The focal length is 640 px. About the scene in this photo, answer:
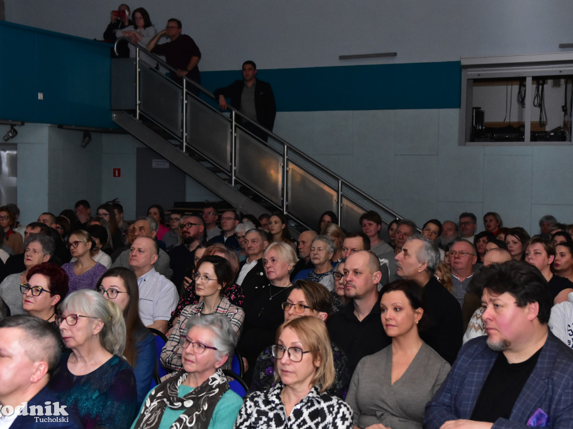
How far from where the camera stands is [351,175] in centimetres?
1036

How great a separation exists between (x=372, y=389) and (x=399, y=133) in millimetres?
7383

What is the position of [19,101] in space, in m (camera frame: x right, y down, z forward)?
(-3.63, -1.54, 8.62)

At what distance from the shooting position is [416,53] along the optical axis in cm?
987

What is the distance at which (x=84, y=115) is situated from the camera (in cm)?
954

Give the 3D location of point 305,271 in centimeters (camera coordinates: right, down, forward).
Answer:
(17, 51, 573)

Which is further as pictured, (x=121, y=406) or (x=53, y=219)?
(x=53, y=219)

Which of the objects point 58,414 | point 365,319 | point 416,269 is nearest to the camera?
point 58,414

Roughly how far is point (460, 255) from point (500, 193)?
4536 millimetres

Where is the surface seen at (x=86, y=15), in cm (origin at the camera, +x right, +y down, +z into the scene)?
(-365, -363, 1161)

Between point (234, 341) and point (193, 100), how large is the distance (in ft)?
21.8

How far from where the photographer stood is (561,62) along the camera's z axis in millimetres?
9206

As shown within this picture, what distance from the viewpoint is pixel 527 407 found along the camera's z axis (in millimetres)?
2606

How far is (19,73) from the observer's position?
8567mm

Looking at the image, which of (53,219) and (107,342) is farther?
(53,219)

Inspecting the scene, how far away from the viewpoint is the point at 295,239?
860cm

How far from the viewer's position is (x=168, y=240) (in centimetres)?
831

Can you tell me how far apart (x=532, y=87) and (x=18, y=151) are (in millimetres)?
7691

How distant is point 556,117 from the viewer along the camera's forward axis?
377 inches

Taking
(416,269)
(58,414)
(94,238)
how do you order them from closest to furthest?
(58,414) → (416,269) → (94,238)

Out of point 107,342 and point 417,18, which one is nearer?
point 107,342

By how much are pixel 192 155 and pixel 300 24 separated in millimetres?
2908

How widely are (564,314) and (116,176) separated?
8863mm
